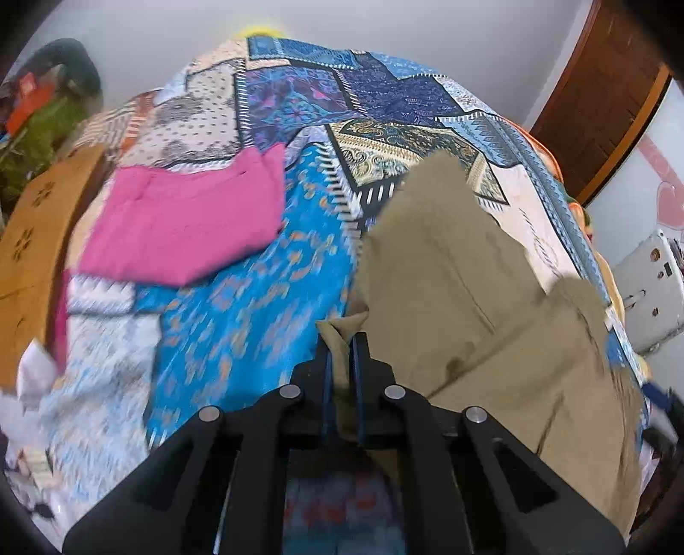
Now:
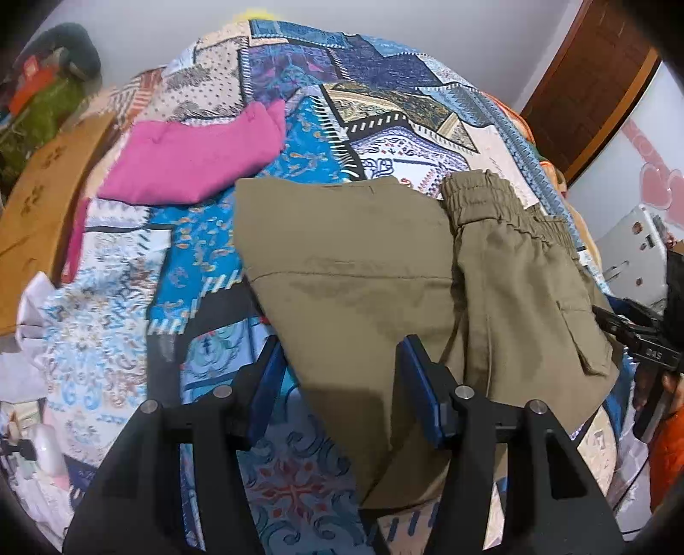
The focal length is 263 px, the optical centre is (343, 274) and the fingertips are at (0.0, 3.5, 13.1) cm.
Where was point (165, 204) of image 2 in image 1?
[151, 284]
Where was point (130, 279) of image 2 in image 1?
[120, 383]
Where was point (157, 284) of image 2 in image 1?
[150, 387]
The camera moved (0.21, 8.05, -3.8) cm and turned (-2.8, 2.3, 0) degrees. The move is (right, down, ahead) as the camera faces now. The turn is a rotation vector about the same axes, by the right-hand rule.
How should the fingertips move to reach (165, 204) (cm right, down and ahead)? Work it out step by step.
Same point in image 1: (151, 284)
Lens distortion: too large to triangulate
Depth ≈ 24.4 cm
Right of the camera ≈ -20.6 cm
Down from the camera ≈ -8.1 cm
Offset = (right, down, depth) - fingertips = (-20.6, -8.1, 24.4) - (0.0, 3.5, 13.1) = (-20.6, -11.6, 11.3) cm
Between the fingers? no
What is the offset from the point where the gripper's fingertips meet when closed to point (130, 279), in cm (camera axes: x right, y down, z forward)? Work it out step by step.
Same point in image 1: (120, 383)
Lens distortion: too large to triangulate
Depth ≈ 18.3 cm
Right of the camera ≈ -19.7 cm
Down from the camera ≈ 0.5 cm
Offset = (right, down, depth) - fingertips = (-19.7, 0.5, 18.3) - (0.0, 3.5, 13.1) = (-19.7, -3.0, 5.2) cm
Between the fingers? no
